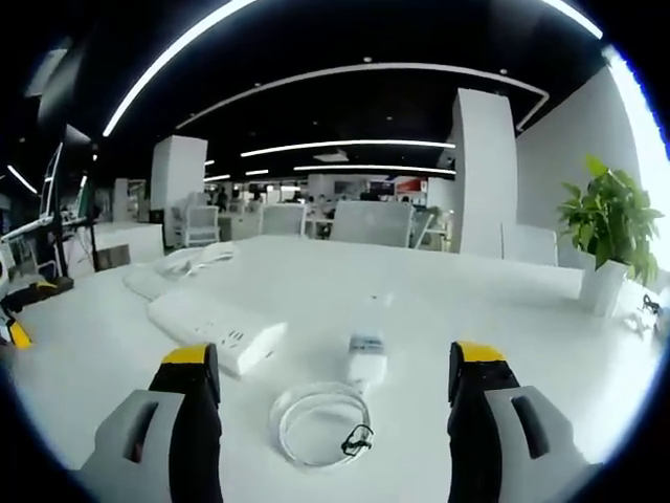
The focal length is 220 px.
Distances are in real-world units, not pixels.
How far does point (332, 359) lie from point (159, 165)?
5.83 meters

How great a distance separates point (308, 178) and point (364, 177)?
123.5cm

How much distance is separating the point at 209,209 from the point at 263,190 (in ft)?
6.57

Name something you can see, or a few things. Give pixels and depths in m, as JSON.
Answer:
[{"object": "askew power strip", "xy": [215, 331], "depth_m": 0.206}, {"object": "charger", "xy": [365, 358], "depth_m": 0.176}]

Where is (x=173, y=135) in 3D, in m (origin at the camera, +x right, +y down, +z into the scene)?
(-3.730, -2.663, 3.566)

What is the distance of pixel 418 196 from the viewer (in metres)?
4.21

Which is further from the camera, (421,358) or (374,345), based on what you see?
(421,358)

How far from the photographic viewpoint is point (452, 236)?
2865mm

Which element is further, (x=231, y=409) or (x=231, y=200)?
(x=231, y=200)

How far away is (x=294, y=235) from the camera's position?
208.7 cm

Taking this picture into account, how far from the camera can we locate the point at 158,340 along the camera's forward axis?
7.89 inches

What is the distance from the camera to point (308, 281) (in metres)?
0.47

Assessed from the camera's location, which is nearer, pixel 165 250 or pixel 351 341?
pixel 351 341

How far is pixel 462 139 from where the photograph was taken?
7.374ft

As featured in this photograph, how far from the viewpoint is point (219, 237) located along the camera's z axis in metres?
3.10

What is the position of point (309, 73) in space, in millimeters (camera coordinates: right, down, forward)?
(-321, -2252, 2134)

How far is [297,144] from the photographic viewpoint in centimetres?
448.4

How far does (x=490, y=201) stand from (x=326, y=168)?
3381mm
